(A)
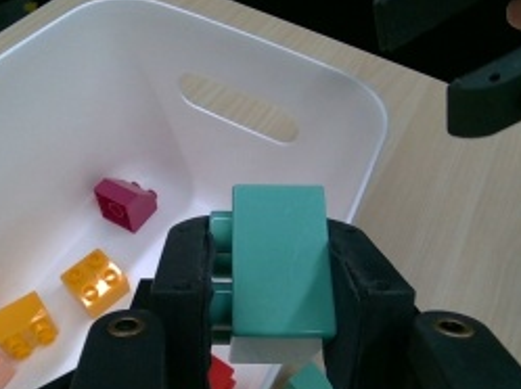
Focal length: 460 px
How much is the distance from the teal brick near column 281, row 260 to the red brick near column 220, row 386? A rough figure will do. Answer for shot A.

191 mm

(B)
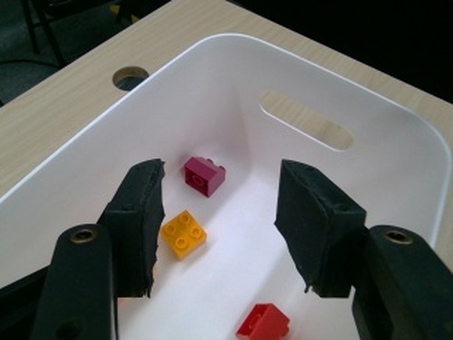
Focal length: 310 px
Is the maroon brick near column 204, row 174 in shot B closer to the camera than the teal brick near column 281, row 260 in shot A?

no

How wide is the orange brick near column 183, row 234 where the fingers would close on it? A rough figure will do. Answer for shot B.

33 mm

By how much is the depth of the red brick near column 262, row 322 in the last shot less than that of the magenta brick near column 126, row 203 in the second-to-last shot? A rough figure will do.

87 mm

